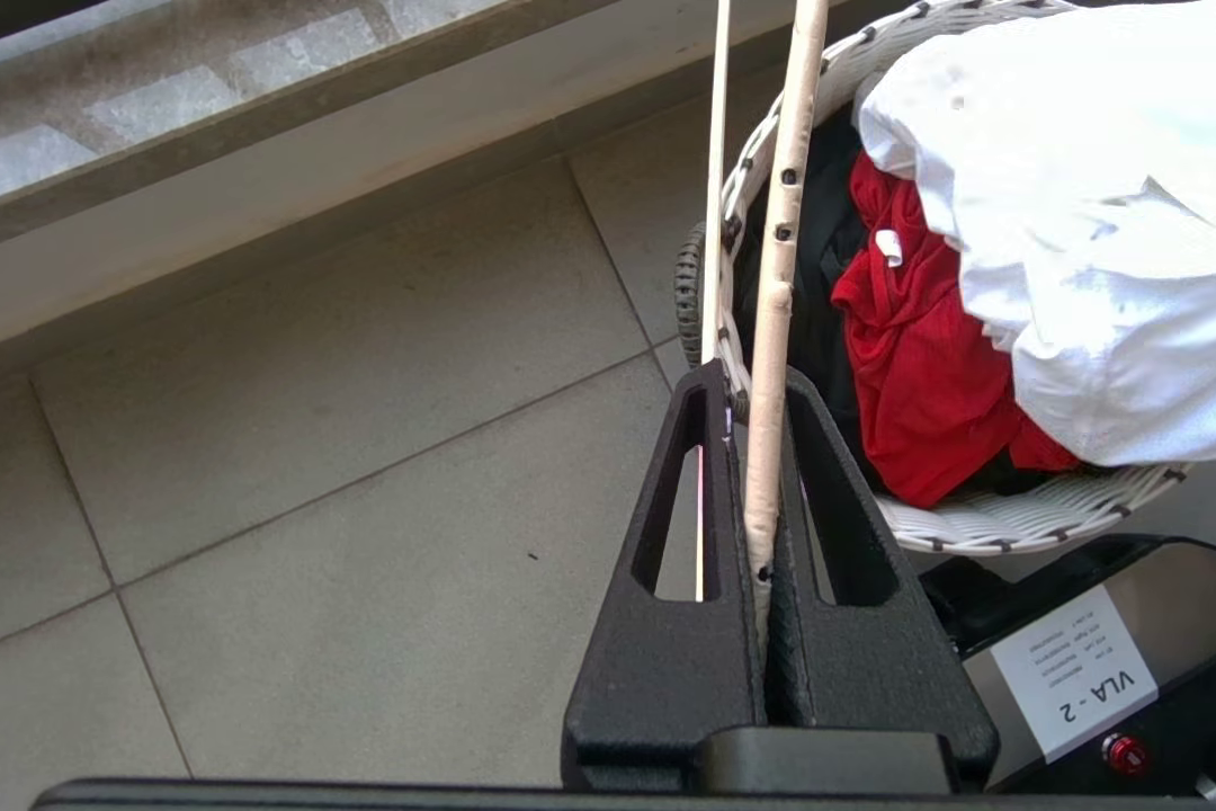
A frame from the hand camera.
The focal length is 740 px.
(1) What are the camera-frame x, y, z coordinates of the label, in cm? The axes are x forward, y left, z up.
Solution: (53.6, -29.4, -19.6)
